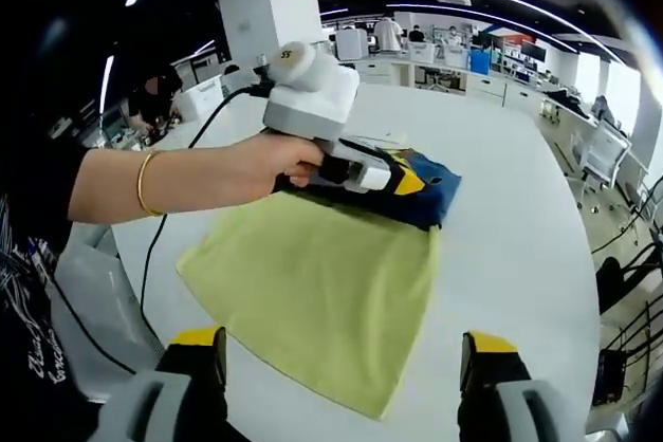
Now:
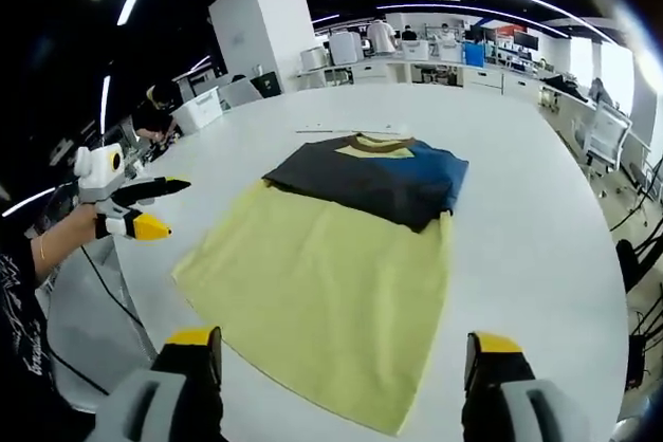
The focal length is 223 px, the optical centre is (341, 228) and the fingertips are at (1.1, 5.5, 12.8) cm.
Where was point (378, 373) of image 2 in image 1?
[366, 365]
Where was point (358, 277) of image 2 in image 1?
[352, 279]
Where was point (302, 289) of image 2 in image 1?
[301, 286]
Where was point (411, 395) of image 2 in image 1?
[394, 385]
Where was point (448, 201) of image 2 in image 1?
[438, 215]
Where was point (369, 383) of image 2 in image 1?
[358, 373]
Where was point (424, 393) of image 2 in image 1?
[405, 384]
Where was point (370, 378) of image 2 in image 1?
[359, 368]
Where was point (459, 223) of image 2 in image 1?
[447, 236]
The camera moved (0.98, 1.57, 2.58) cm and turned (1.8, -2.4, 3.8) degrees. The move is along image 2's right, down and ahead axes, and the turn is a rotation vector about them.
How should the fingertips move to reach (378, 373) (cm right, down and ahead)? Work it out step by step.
Same point in image 1: (366, 365)
Lens distortion: too large to triangulate
Estimated depth ≈ 15.6 cm
Right of the camera ≈ 3.1 cm
Down from the camera ≈ 12.2 cm
From the fingertips = (right, down, depth) − fingertips = (3.1, 12.2, 15.6) − (1.1, 5.5, 12.8) = (2.0, 6.7, 2.8) cm
Between the fingers? no
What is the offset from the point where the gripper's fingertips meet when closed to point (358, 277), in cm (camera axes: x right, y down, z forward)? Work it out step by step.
Same point in image 1: (352, 279)
Lens distortion: small
Corrected for the turn = (352, 279) rotated by (-1.8, 2.4, -3.8) degrees = (365, 285)
Disparity in y = 285 − 277 = 8 px, too small to triangulate
Estimated depth ≈ 22.6 cm
Right of the camera ≈ 1.8 cm
Down from the camera ≈ 5.1 cm
From the fingertips = (right, down, depth) − fingertips = (1.8, 5.1, 22.6) − (1.1, 5.5, 12.8) = (0.7, -0.4, 9.8) cm
Between the fingers? no
